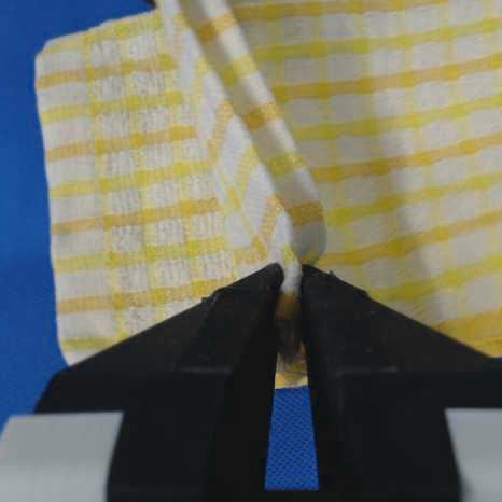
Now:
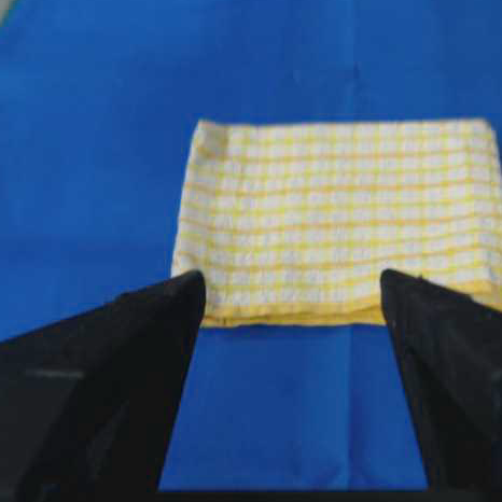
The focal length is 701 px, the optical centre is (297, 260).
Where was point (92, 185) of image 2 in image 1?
out of view
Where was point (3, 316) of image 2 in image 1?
out of view
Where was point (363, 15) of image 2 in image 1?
out of view
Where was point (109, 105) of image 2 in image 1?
out of view
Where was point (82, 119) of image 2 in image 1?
out of view
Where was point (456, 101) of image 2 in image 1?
out of view
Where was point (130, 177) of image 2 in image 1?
out of view
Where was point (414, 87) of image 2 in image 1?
out of view
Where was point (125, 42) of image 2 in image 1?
out of view
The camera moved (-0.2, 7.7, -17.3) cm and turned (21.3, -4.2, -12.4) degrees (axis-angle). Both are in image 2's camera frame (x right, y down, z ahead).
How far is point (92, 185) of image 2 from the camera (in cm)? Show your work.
Match in image 1: out of view, so can't triangulate
Depth ≈ 43.8 cm
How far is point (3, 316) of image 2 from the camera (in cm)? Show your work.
Match in image 1: out of view, so can't triangulate
Depth ≈ 38.6 cm
